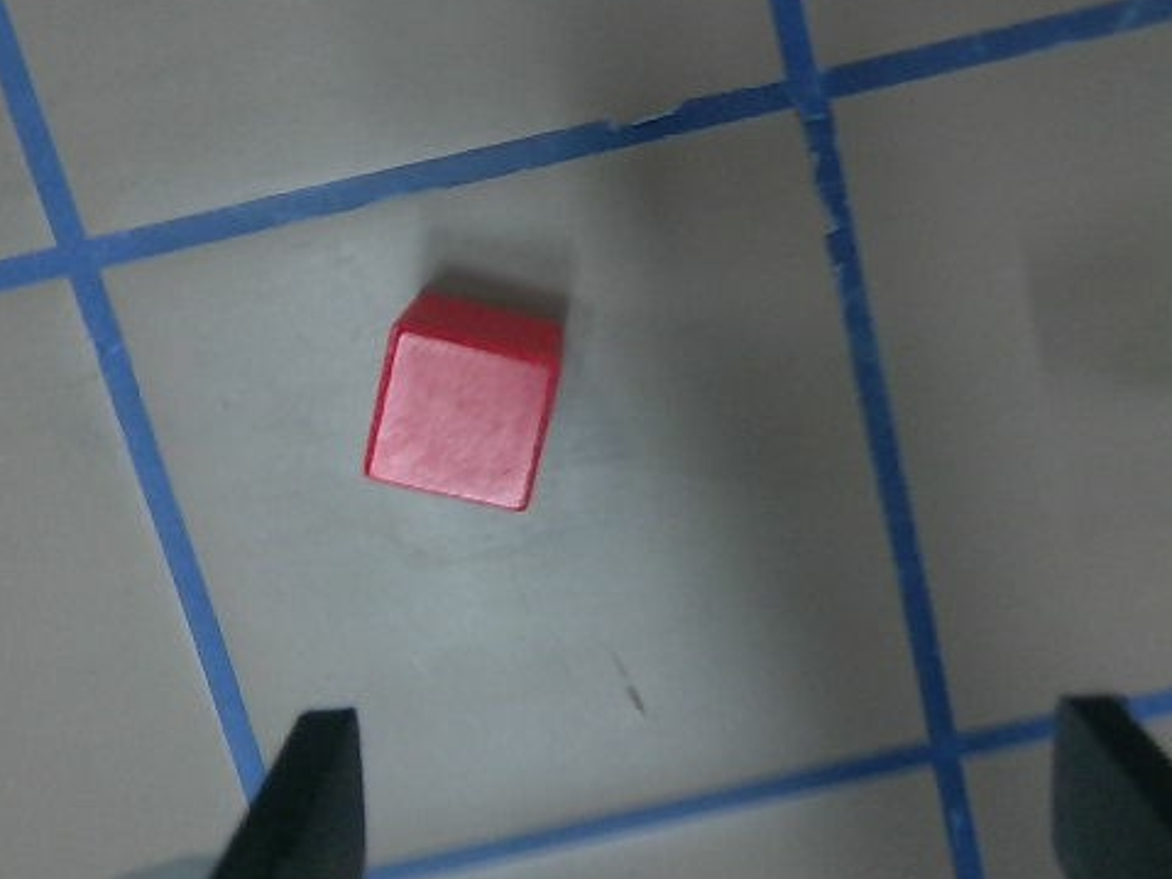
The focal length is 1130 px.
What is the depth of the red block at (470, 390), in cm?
27.9
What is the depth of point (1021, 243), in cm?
30.5
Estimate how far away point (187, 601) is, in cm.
32.0
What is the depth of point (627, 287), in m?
0.305
